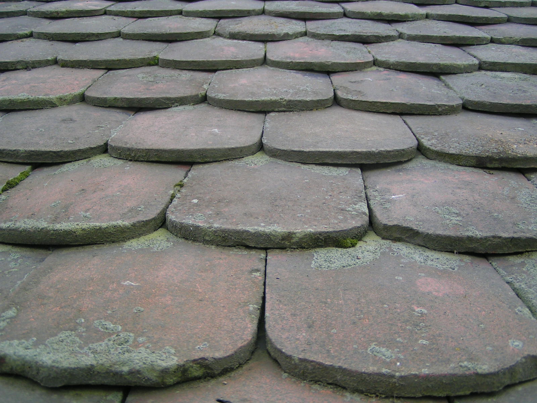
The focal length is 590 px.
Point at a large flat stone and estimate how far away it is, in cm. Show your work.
Pixel: (270, 204)
Endpoints: (171, 205), (366, 207)
Size in the image = sqrt((366 - 171)^2 + (207 - 205)^2) = 195 px
True size: about 18.4 cm
Distance from the camera = focal length * true size / size in the image = 590 * 18.4 / 195 = 55.7 cm
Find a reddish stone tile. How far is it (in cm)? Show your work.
Pixel: (189, 135)
Endpoints: (110, 139), (262, 130)
Size in the image = sqrt((262 - 110)^2 + (139 - 130)^2) = 152 px
True size: about 16.6 cm
Distance from the camera = focal length * true size / size in the image = 590 * 16.6 / 152 = 64.4 cm
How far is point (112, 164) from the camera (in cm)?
63.2
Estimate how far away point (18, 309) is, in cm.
48.3
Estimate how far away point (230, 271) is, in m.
0.512
